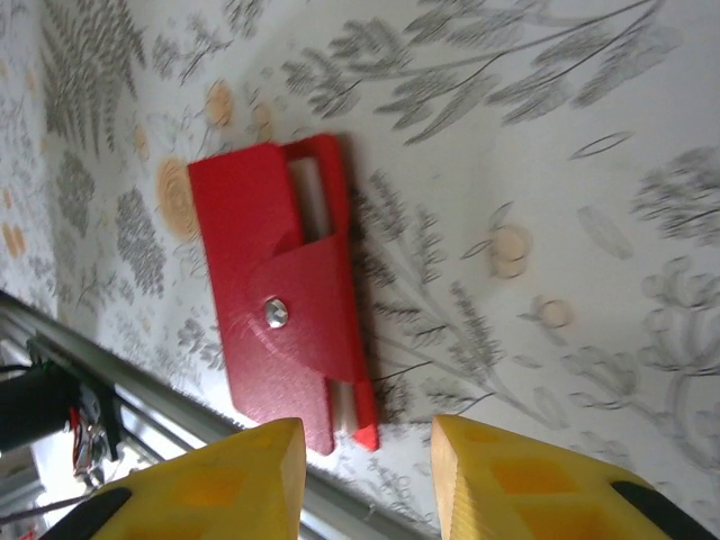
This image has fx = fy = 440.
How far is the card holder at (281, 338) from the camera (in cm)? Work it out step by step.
Physical size ≈ 10.5 cm
Opposite edges: (262, 144), (313, 449)
Size in pixels = √((313 − 262)² + (449 − 144)²) = 309 px
Distance = focal length × physical size ÷ size in pixels = 440 × 10.5 ÷ 309 = 15.0 cm
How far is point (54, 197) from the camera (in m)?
0.326
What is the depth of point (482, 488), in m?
0.062
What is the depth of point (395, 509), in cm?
16.1
